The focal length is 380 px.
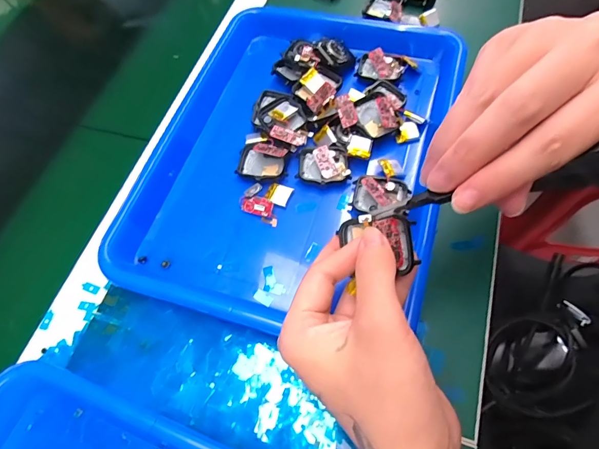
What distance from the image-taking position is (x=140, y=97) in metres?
1.342

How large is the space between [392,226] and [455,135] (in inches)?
2.32

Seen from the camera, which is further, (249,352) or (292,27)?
(292,27)

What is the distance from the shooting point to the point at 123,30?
1.192 m

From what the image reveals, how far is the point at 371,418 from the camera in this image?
166 millimetres

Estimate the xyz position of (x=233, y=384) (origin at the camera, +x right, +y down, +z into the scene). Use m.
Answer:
(-0.048, 0.116, 0.272)

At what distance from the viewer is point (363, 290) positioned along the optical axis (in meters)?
0.187

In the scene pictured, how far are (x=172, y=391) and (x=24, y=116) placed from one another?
4.089ft

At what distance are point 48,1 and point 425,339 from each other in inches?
51.17

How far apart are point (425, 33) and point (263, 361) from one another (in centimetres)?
34.8

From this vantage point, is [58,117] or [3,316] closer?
[3,316]

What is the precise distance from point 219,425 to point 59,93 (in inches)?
51.07

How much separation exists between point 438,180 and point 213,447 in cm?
21.0

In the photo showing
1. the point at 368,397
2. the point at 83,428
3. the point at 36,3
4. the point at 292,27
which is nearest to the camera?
the point at 368,397

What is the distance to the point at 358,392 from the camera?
17.0 cm

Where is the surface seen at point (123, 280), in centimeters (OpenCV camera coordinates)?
(-13.4, 4.3, 28.6)

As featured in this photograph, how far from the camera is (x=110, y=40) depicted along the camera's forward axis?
46.86 inches

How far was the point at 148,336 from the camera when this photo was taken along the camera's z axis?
297 millimetres

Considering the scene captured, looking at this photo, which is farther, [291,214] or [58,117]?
[58,117]

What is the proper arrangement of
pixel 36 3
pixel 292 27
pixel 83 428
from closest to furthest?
1. pixel 83 428
2. pixel 292 27
3. pixel 36 3

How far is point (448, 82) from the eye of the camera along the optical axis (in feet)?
1.290

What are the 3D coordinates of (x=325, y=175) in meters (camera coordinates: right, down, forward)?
(0.023, -0.043, 0.332)

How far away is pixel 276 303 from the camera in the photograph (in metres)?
0.290
